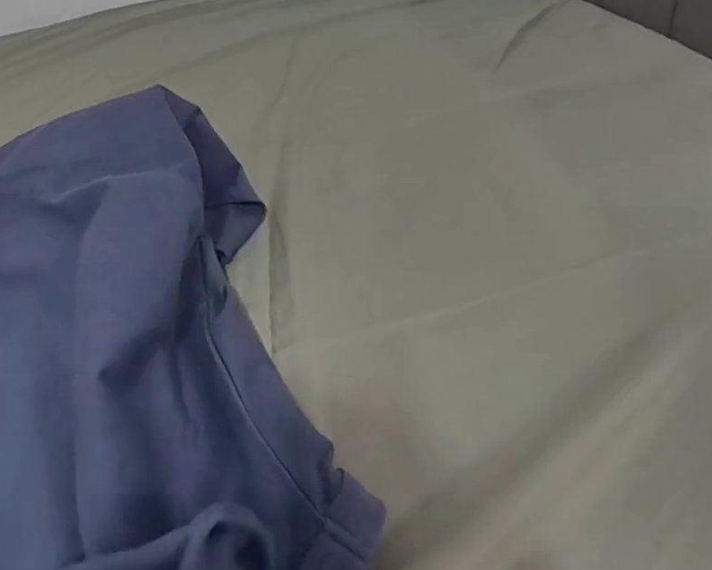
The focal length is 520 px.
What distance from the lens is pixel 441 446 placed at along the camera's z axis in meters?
0.176

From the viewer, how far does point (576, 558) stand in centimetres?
15.0

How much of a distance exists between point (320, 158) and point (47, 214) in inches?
6.20

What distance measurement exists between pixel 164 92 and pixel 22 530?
0.204 metres

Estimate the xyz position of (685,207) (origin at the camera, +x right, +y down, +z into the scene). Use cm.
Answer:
(20.3, -5.5, 28.4)

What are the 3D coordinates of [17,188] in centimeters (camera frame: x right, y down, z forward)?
(-16.2, -5.4, 21.7)

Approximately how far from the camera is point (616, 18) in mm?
600

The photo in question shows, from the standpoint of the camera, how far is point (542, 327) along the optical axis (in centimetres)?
21.7

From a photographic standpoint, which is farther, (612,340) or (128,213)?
(612,340)

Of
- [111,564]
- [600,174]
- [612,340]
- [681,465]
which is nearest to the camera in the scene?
[111,564]

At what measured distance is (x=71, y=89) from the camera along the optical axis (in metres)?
0.415

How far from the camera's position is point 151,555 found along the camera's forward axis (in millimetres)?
153

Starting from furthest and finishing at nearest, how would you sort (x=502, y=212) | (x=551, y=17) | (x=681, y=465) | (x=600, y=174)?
(x=551, y=17) → (x=600, y=174) → (x=502, y=212) → (x=681, y=465)

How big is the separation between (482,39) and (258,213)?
1.169 ft

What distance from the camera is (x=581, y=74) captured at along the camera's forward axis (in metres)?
0.423

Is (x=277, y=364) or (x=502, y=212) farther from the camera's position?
(x=502, y=212)

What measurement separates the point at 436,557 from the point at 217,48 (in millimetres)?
477

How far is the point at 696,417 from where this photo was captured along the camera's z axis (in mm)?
189

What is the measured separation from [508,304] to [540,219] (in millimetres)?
69

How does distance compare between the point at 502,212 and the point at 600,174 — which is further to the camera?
the point at 600,174

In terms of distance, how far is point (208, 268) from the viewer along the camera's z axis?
0.702 feet

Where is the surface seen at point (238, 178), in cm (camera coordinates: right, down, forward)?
(-6.1, -5.8, 27.0)

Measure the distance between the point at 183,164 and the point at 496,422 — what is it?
0.161 metres
